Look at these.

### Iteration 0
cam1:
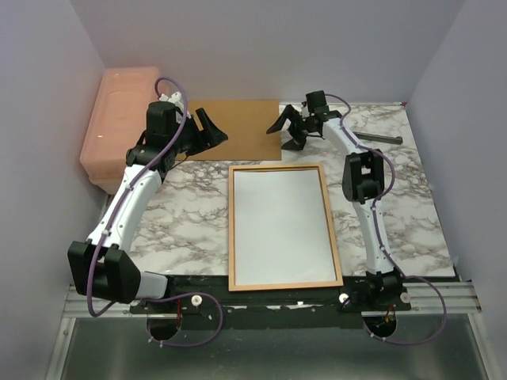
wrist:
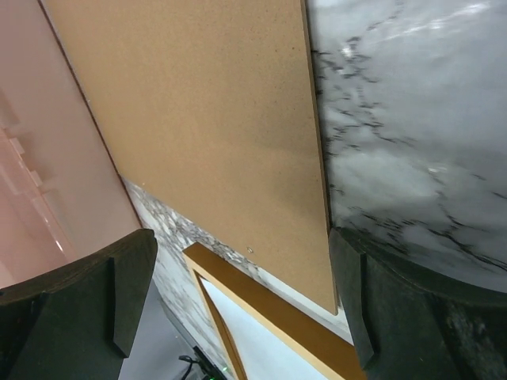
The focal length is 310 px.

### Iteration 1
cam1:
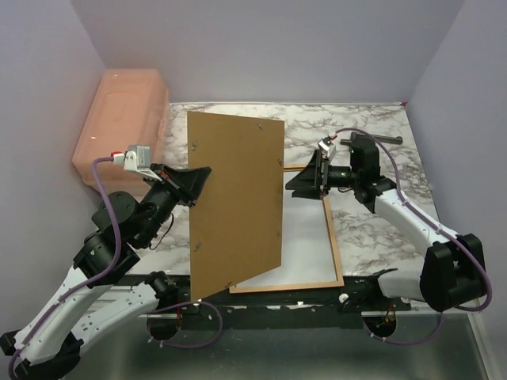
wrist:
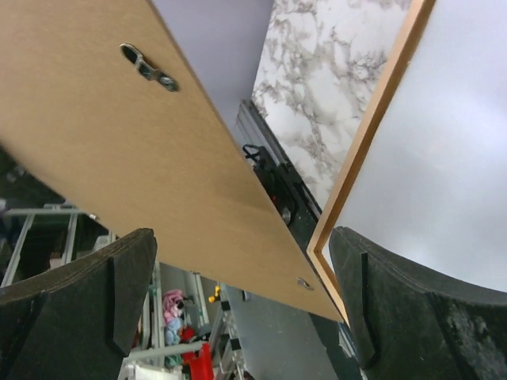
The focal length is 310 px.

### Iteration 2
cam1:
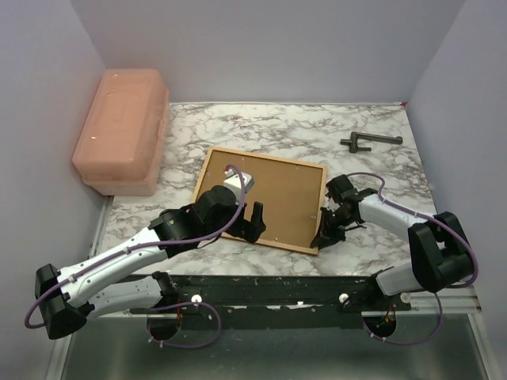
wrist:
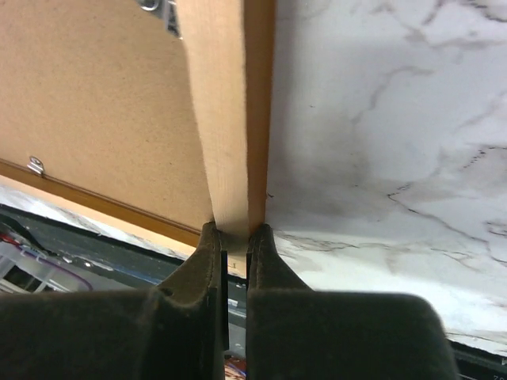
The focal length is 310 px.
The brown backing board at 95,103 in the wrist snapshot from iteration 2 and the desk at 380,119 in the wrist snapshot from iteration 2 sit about 10.9 centimetres from each other.
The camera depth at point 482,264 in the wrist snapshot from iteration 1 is 25.0 centimetres.
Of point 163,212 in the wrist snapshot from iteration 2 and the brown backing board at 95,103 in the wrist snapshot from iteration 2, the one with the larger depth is point 163,212 in the wrist snapshot from iteration 2.
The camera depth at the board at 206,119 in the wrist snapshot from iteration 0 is 19.4 centimetres.
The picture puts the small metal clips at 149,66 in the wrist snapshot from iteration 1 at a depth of 11.5 centimetres.
